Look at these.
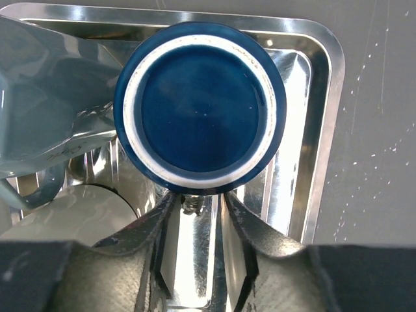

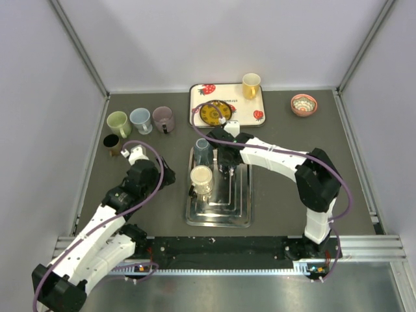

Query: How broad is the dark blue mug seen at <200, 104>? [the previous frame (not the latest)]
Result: 7.2 cm
